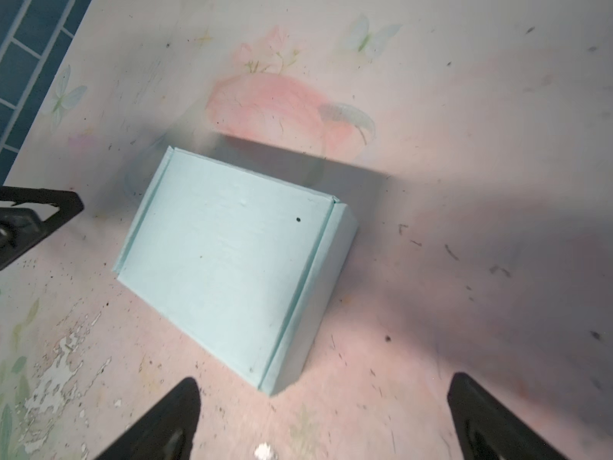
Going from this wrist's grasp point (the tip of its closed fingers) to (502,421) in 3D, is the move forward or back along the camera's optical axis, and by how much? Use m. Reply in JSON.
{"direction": "back", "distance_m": 0.026}

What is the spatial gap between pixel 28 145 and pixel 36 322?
0.936 feet

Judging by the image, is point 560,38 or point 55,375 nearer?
point 560,38

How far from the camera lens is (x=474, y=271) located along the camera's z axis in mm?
140

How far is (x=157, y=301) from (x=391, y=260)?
15.5 centimetres

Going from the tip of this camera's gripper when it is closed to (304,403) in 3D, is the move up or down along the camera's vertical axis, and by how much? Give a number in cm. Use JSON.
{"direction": "down", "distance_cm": 4.9}

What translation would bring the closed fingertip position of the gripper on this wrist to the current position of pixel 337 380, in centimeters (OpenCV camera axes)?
(1.5, 3.3, 6.4)

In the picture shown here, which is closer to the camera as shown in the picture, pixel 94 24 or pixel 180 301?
pixel 180 301

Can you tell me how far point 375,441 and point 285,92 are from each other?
0.25 meters

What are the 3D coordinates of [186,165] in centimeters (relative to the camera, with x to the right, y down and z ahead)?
(-8.9, -4.4, 20.0)

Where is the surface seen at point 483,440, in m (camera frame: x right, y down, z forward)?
(0.051, 0.057, 0.069)

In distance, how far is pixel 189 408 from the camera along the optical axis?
0.09m

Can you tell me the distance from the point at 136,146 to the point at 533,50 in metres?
0.37

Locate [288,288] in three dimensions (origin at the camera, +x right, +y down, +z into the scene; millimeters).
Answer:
(-9, 30, 139)

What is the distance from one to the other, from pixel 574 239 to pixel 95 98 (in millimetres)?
530

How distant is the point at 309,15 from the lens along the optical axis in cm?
24.6

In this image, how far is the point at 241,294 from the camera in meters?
0.15

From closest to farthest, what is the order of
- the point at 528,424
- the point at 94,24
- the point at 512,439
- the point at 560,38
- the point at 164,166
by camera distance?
the point at 512,439 → the point at 528,424 → the point at 560,38 → the point at 164,166 → the point at 94,24

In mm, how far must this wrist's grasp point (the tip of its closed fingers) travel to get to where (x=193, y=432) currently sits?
45

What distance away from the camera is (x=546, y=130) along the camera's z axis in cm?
14.3

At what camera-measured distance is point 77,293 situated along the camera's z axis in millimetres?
289

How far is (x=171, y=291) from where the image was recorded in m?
0.17

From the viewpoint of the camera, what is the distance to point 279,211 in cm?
15.5

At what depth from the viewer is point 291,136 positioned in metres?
0.22

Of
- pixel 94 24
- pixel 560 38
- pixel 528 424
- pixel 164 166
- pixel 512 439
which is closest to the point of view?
pixel 512 439

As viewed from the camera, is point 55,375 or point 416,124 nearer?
point 416,124
